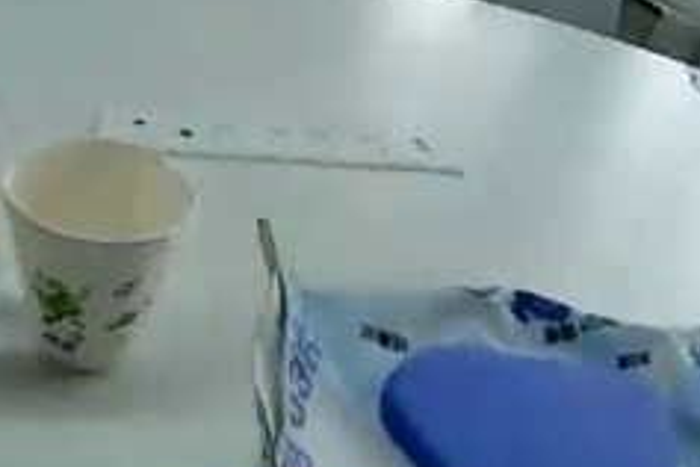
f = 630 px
If the paper cup at column 95, row 205 is struck on the side facing toward the white power strip at column 347, row 146, which way does it get knocked from the camera's view, right or left?
Answer: left
If the paper cup at column 95, row 205 and the white power strip at column 347, row 146 were lined up directly in front of the lens without changing how far each is from it, which would be at least partly hidden, the paper cup at column 95, row 205 or the white power strip at column 347, row 146?
Answer: the white power strip
If a tool sweeps the white power strip at column 347, row 146 leftward in the camera image, does the white power strip at column 347, row 146 get closer to the paper cup at column 95, row 205?
Answer: yes
